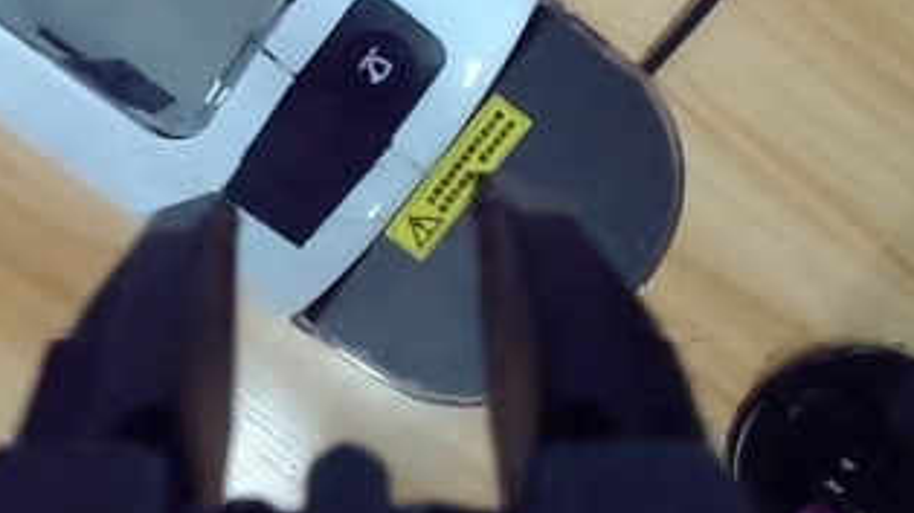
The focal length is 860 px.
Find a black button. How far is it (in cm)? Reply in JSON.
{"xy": [340, 114], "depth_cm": 16.1}
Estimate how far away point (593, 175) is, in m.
0.219
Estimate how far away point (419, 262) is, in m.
0.222
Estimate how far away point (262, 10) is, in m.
0.158
